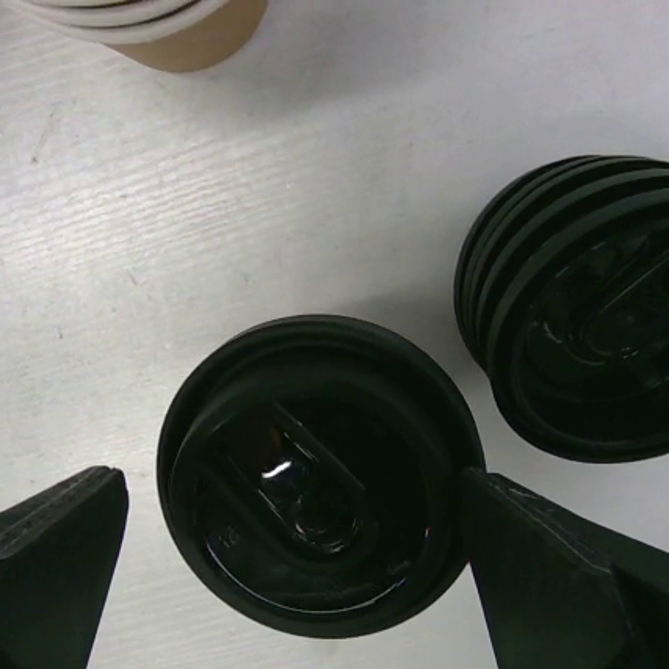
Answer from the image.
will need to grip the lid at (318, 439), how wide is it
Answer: Approximately 6.9 cm
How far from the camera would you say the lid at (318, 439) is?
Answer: Approximately 12.8 cm
